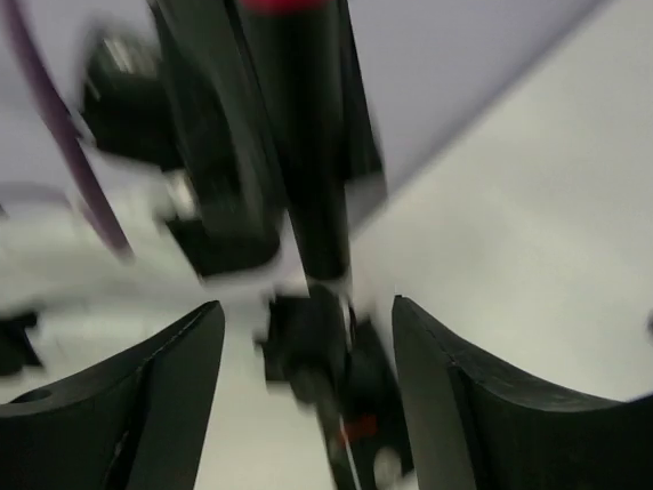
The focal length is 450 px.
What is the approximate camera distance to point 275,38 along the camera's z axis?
0.08m

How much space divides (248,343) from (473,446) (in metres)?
0.31

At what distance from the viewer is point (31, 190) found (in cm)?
57.7

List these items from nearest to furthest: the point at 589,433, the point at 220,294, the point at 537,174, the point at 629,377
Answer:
the point at 589,433 < the point at 629,377 < the point at 220,294 < the point at 537,174

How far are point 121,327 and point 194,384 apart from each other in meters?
0.28

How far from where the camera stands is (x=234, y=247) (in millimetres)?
275

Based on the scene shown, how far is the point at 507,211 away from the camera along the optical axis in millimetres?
469

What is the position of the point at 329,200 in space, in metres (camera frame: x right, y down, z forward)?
(0.001, -0.009, 0.092)

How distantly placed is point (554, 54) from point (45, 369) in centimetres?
65.7

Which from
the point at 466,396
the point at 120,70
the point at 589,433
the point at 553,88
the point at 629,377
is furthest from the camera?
the point at 553,88

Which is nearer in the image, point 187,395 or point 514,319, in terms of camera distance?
point 187,395

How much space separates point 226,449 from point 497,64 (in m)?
0.61

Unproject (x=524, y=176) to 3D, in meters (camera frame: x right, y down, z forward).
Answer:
(0.211, -0.073, 0.481)

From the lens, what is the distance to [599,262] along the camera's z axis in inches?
14.37

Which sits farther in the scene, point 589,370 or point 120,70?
point 589,370

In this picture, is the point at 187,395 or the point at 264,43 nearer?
the point at 264,43

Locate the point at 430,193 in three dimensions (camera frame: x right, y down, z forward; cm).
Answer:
(13.4, -6.6, 58.1)

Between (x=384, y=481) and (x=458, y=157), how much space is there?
395 mm

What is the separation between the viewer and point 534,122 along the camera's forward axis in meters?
0.52

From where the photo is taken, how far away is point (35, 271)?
31.1 centimetres

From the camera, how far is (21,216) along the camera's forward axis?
1.028 feet

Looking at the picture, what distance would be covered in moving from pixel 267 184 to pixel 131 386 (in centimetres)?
4.5

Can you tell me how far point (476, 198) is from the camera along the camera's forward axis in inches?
20.25
